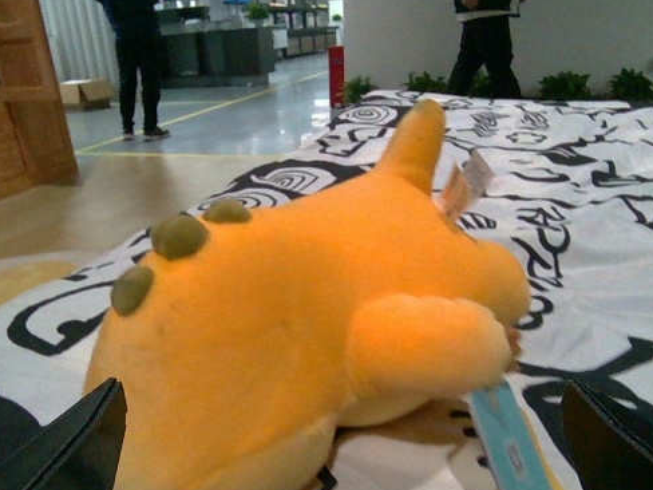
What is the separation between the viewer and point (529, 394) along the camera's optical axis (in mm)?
276

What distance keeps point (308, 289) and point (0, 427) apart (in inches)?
6.98

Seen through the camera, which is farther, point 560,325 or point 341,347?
point 560,325

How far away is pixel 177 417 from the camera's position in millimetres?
166

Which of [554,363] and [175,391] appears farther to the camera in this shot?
[554,363]

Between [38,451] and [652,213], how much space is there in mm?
594

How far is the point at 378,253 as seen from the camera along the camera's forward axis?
0.210m

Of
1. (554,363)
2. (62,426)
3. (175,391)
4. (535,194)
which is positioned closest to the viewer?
(62,426)

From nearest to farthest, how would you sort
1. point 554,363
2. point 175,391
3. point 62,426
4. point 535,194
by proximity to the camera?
1. point 62,426
2. point 175,391
3. point 554,363
4. point 535,194

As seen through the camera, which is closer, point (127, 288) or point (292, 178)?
point (127, 288)

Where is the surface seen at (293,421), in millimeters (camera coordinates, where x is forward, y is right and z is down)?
(182, -11, 61)

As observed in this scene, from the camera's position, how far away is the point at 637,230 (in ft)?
1.628

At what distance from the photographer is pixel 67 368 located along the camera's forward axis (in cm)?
28.1

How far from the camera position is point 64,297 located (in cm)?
35.7

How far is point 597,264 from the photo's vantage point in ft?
1.431

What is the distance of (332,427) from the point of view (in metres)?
0.197

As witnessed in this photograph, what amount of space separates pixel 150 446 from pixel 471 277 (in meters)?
0.142

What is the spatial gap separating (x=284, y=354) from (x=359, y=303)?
34 millimetres

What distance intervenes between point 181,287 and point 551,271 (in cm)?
34.1

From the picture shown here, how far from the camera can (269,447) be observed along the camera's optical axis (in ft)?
0.578

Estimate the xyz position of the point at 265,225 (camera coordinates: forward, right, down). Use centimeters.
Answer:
(19.8, -2.3, -0.7)

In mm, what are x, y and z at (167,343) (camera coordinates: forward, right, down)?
(169, -52, 32)

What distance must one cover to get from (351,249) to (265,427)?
0.074 metres
